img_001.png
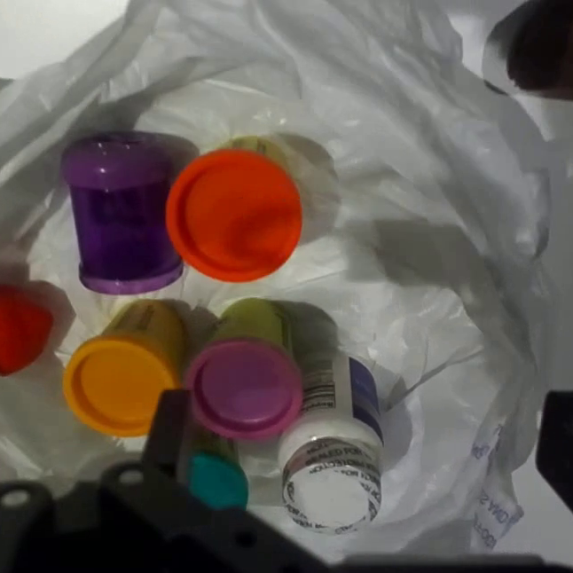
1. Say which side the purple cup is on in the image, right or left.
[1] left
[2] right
1
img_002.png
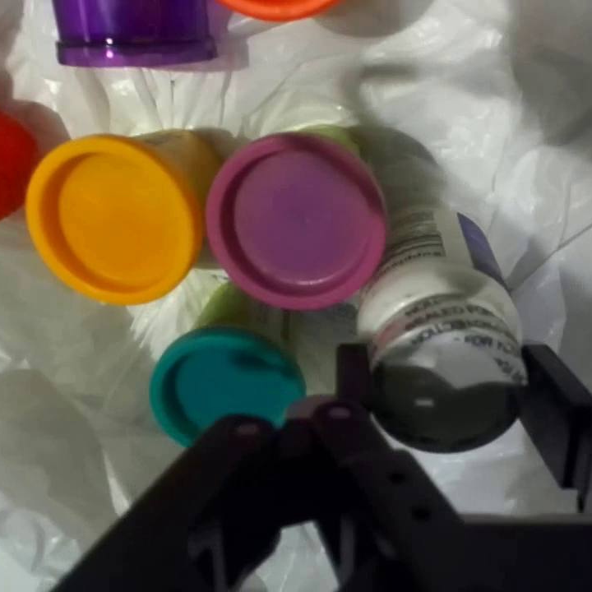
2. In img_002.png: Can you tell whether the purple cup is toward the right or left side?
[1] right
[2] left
2
